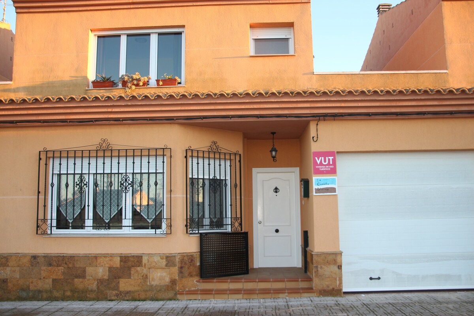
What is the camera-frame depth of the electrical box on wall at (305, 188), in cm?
804.7
